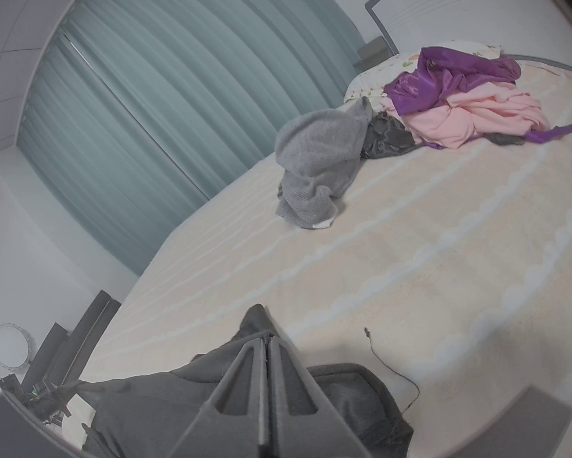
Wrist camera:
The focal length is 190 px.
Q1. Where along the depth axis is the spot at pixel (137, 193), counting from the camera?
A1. It's 146.3cm away.

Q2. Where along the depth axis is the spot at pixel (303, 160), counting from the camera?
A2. It's 27.6cm away.

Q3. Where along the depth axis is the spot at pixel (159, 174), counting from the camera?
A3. It's 140.0cm away.

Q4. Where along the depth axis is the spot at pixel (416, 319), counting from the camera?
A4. It's 11.7cm away.

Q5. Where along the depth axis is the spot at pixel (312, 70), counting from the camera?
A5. It's 112.7cm away.

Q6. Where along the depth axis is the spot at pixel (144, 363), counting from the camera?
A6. It's 24.7cm away.

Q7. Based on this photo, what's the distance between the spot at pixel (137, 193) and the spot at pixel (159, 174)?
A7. It's about 33.8cm.

